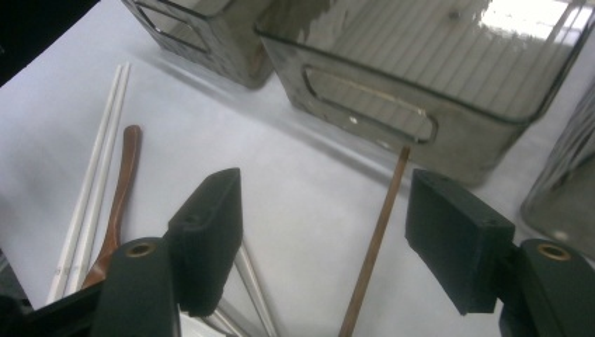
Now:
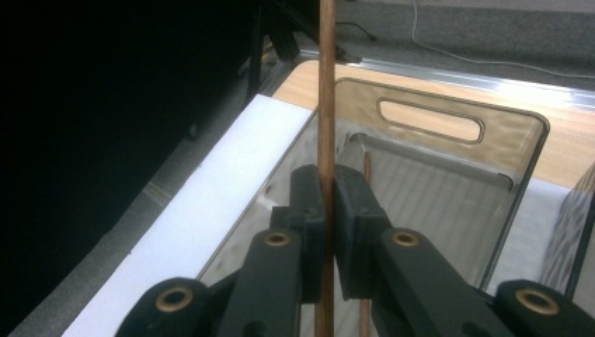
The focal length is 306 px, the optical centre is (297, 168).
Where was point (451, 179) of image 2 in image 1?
out of view
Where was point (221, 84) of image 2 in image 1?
out of view
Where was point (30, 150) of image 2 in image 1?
out of view
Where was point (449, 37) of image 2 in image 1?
out of view
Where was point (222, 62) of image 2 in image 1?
out of view
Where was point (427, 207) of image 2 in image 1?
out of view
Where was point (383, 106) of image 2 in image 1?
out of view
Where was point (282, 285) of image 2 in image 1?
on the gripper
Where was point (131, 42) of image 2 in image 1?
out of view
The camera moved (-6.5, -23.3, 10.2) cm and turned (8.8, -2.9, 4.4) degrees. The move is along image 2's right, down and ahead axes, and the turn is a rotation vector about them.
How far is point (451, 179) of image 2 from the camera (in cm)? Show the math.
Match in image 1: out of view, so can't triangulate
Depth by eye ≈ 26.1 cm
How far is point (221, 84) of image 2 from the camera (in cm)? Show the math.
Match in image 1: out of view, so can't triangulate
Depth by eye ≈ 143.9 cm
